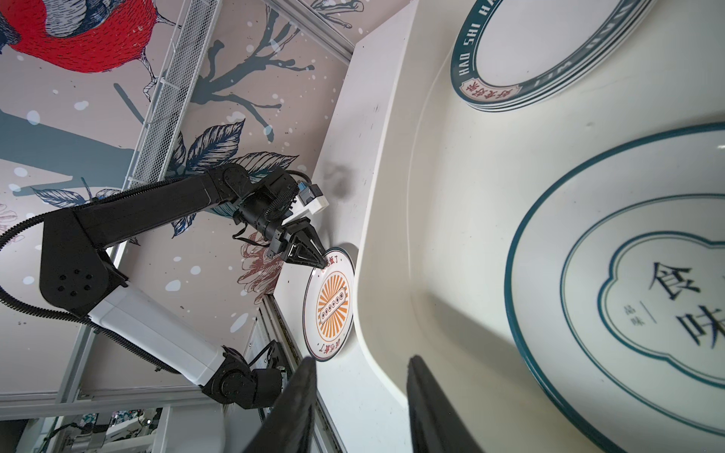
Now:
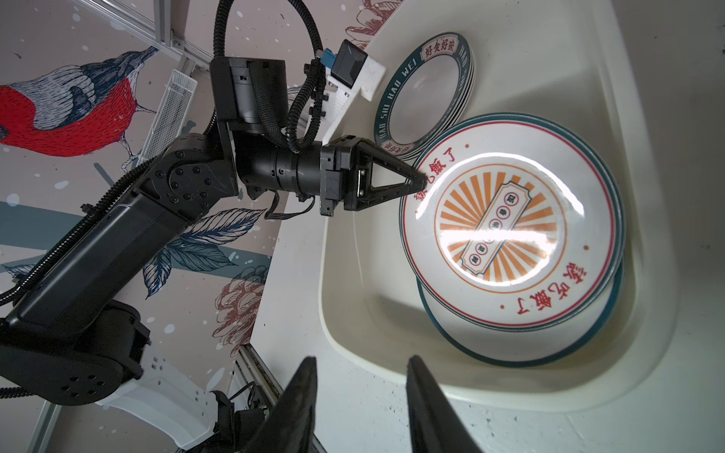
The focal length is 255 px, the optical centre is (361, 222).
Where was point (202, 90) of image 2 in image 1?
[231, 1]
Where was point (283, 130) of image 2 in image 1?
moved
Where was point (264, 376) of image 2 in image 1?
[285, 332]
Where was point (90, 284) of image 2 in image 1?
moved
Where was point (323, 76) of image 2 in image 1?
moved
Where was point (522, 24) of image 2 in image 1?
out of view
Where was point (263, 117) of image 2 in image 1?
moved
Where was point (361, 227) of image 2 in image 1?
[415, 200]
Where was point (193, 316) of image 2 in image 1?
[219, 260]
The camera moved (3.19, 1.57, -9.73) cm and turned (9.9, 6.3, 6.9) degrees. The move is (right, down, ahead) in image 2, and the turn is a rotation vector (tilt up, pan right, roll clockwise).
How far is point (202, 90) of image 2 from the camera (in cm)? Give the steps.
Same point in image 1: (231, 1)
Lens distortion: small, but non-square pixels can throw off triangulation
Depth by eye: about 73.7 cm
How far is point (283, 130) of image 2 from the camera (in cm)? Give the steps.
Same point in image 1: it moved, so can't triangulate
Depth by eye: about 26.3 cm
